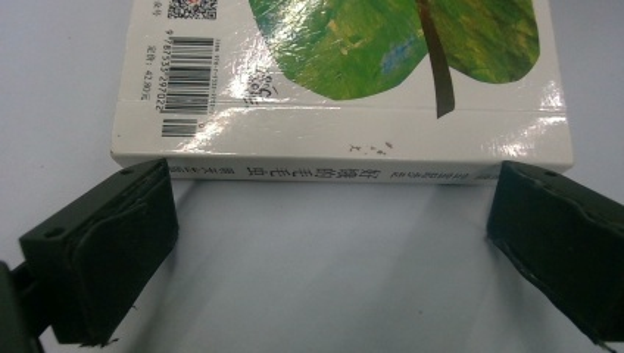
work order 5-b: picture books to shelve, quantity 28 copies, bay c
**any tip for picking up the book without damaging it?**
grip it gently and keep it closed

**For the log: distance between the book near column 346, row 81 and the point at column 303, row 33 in centimetres? Digits only.**
1.9

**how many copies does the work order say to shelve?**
28 copies

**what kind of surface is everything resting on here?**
it's a plain, smooth, pale grey or white surface.

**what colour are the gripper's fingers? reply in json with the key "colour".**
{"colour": "black"}

